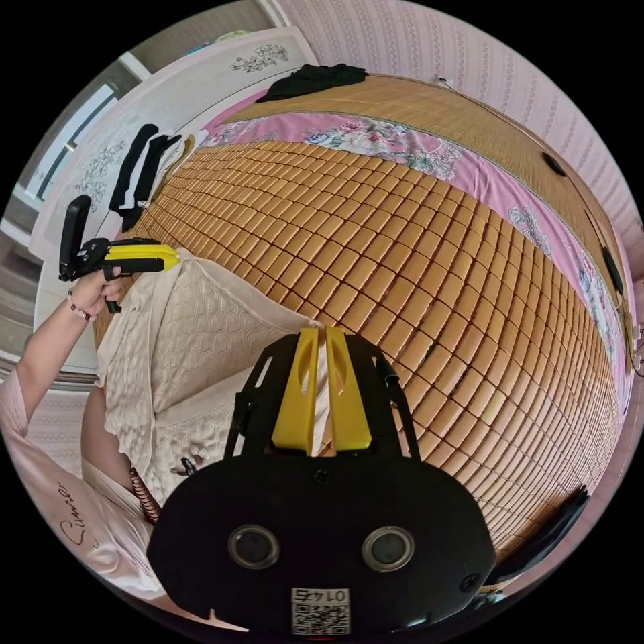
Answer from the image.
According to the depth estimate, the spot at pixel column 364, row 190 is 24.9 cm from the camera.
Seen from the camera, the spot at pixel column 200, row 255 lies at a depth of 29.2 cm.
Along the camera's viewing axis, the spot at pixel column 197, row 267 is 27.4 cm out.
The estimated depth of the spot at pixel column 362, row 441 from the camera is 5.8 cm.
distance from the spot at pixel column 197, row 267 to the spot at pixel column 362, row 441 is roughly 34.8 cm
